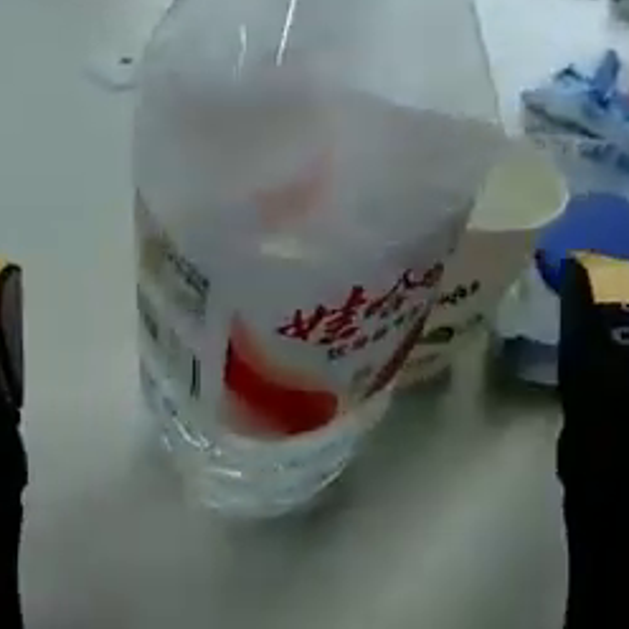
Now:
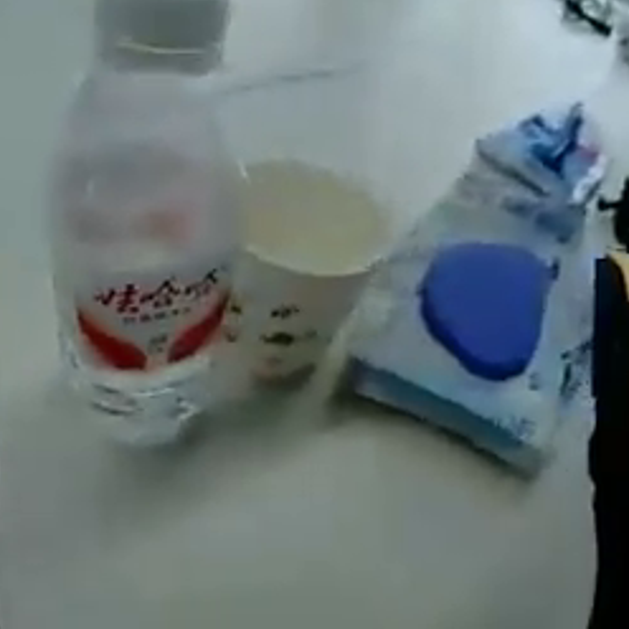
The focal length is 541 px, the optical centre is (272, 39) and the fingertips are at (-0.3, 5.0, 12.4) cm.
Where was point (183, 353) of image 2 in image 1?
[378, 386]
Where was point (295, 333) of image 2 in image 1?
[458, 323]
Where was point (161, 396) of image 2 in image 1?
[321, 455]
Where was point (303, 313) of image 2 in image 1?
[478, 292]
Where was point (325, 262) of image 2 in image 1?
[511, 216]
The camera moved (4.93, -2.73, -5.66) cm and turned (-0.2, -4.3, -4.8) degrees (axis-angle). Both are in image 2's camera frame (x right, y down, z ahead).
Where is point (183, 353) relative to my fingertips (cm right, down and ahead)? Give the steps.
In image 1: (378, 386)
Lens distortion: too large to triangulate
Depth ≈ 14.4 cm
Right of the camera ≈ -2.7 cm
Down from the camera ≈ 9.6 cm
Offset = (right, down, depth) - fingertips = (-2.7, 9.6, 14.4) - (-0.3, 5.0, 12.4) = (-2.4, 4.6, 2.0) cm
If I closed now, would that point be between the fingertips? no
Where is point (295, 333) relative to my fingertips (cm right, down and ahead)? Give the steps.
In image 1: (458, 323)
Lens distortion: too large to triangulate
Depth ≈ 18.9 cm
Right of the camera ≈ 0.9 cm
Down from the camera ≈ 11.5 cm
Offset = (right, down, depth) - fingertips = (0.9, 11.5, 18.9) - (-0.3, 5.0, 12.4) = (1.2, 6.5, 6.5) cm
If I closed now, would that point be between the fingertips? no
